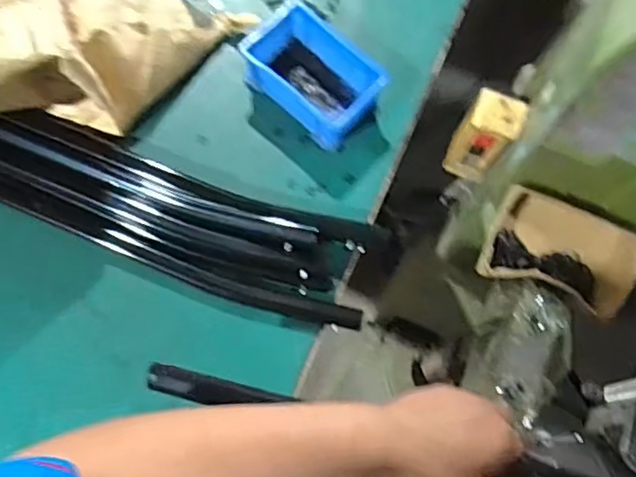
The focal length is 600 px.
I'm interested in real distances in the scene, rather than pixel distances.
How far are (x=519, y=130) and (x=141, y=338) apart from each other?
455 millimetres

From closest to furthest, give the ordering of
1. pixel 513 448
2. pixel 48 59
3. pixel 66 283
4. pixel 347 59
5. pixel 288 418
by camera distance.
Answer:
pixel 288 418
pixel 513 448
pixel 48 59
pixel 66 283
pixel 347 59

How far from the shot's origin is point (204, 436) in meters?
0.34

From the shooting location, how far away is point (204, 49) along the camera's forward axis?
74.4 cm

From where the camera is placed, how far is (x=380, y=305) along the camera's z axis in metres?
1.37

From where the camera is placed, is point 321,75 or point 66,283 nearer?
point 66,283

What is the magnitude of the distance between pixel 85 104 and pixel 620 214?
0.57m

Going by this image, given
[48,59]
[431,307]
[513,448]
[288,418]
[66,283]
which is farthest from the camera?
[431,307]

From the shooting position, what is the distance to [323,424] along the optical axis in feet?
1.17

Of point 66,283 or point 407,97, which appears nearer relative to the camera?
point 66,283

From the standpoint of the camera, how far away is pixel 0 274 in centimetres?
63.2

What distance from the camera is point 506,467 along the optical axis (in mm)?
401

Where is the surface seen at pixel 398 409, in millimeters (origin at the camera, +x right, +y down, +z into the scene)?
(52, 112, 388)

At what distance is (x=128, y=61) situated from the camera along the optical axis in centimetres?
67.0

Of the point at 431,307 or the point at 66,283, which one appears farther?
the point at 431,307

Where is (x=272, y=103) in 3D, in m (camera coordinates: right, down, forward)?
(-0.055, -0.156, 0.735)

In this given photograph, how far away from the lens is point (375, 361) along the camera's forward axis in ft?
4.27

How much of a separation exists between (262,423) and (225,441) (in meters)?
0.02

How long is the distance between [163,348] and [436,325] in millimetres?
795

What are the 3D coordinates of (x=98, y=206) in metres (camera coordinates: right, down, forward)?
(-0.245, -0.034, 0.672)

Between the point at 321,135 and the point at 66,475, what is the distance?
493 millimetres

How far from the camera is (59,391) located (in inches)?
23.59

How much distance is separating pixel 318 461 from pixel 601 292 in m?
0.42
